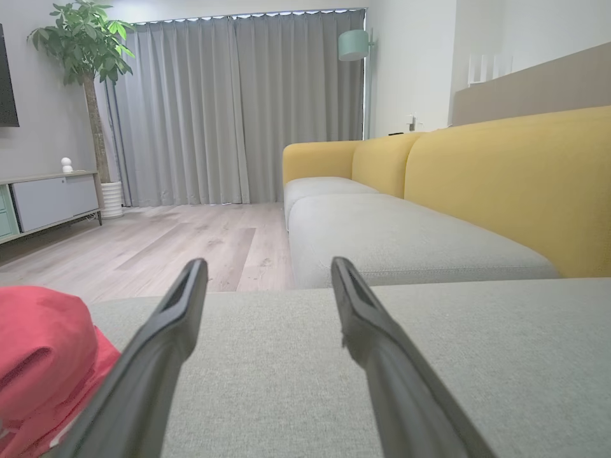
> Camera distance of the grey curtain at [242, 108] (m)? Answer in a sentence.
Looking through the camera, the grey curtain at [242, 108] is about 3.61 m away.
> The mint-shaded lamp at [356, 46] or the leafy plant at [83, 38], which one's closer? Answer in a sentence.
Looking at the leafy plant at [83, 38] and the mint-shaded lamp at [356, 46], the camera sits closer to the leafy plant.
> Could you estimate how far the surface at [455, 299] is from the camera (m)? Answer in a sentence.
Relative to the camera, the surface at [455, 299] sits at a depth of 0.46 m.
